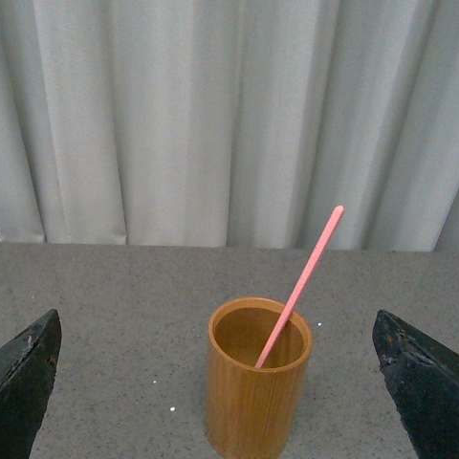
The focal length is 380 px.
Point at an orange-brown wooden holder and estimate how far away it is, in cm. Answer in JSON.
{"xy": [251, 408], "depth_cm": 29.8}
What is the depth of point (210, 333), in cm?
29.9
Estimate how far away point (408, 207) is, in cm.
62.8
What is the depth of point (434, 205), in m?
0.606
